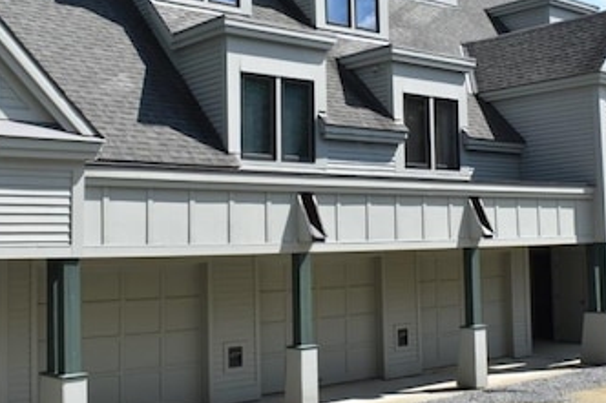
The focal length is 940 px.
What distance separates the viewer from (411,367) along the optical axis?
22266mm

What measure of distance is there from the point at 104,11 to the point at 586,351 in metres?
14.0

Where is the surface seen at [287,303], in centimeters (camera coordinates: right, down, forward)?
(-31, 213, 1990)

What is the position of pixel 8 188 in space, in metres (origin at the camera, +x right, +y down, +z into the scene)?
(-4.23, -0.20, 13.79)

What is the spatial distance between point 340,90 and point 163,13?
4.50 m

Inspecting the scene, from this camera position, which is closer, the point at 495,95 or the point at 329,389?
the point at 329,389

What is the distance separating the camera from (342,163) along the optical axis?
67.2 feet

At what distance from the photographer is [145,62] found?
748 inches

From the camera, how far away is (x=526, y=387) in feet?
65.7

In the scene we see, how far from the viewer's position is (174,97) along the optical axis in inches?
740

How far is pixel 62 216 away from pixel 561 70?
14521 millimetres

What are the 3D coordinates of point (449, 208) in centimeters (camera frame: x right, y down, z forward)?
(313, 16, 1985)

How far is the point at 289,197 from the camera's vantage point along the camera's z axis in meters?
17.1

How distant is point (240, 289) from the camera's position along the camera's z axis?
18958 millimetres

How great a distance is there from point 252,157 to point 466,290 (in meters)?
5.51

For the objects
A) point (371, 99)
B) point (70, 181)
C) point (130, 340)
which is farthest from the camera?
point (371, 99)

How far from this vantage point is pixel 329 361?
20935 mm

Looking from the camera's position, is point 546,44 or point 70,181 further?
point 546,44

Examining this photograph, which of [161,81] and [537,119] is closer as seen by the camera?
[161,81]

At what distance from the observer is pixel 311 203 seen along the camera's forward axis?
17.2m

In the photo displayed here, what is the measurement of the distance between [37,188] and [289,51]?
711cm

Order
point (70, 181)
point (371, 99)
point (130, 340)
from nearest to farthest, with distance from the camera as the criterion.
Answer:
1. point (70, 181)
2. point (130, 340)
3. point (371, 99)

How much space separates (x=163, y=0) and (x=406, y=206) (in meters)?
6.70
